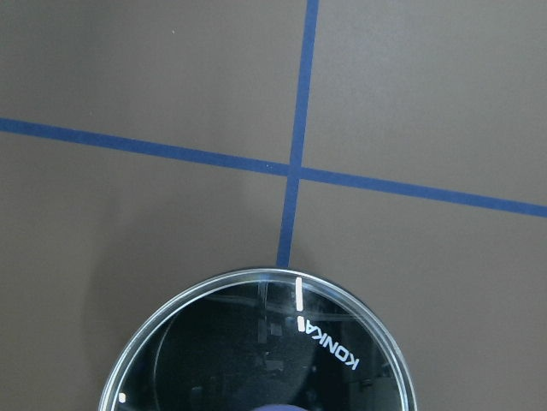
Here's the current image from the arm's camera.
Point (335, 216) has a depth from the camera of 0.335 metres.
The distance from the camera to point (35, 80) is 0.312 metres.
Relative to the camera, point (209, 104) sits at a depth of 0.329 metres.
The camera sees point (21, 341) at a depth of 0.293 metres.
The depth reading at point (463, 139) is 0.359 metres.
